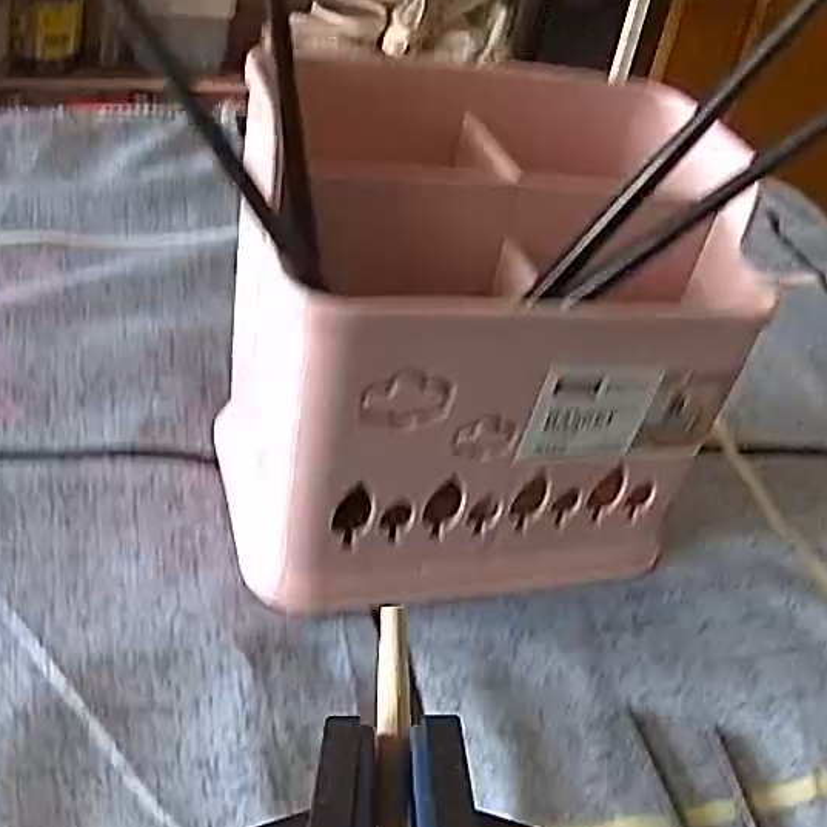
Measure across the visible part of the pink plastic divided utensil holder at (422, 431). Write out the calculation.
True span ≈ 17.1 cm
Edges: (484, 594), (509, 66)
Span in pixels = √((509 - 484)² + (594 - 66)²) = 529 px
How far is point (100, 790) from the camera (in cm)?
22.9
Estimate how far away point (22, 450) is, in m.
0.309
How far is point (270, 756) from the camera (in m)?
0.245
